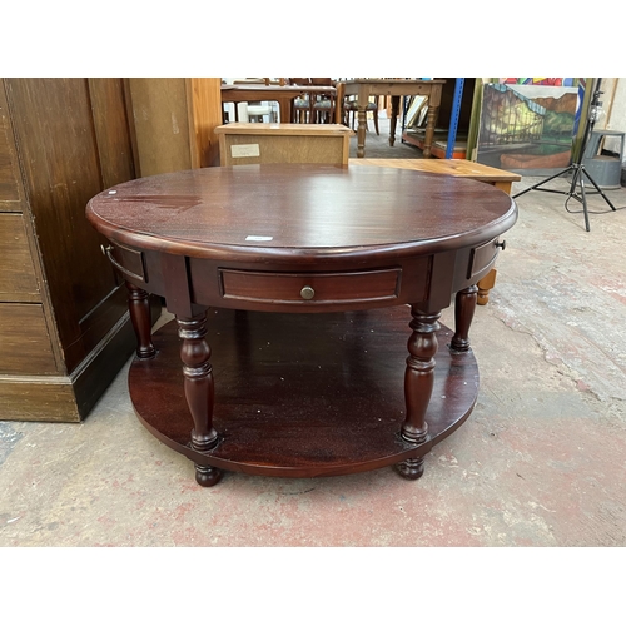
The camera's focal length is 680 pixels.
1. camera-to-tripod light stand @ [579, 165] minus camera-to-round table top @ [301, 209]?
(1) 4.00 metres
(2) 2.43 metres
(2)
2. Quick one: depth of the turned table leg @ [199, 391]?
(1) 0.75 metres
(2) 5.01 metres
(3) 1.41 metres
(4) 2.66 metres
(3)
3. Does the table lower shelf @ [302, 392] appear deeper in the image than the point at [139, 100]?
(1) No
(2) Yes
(1)
4. What distance separates the table drawer @ [311, 287] from the camera?
(1) 2.41 metres
(2) 1.27 metres
(2)
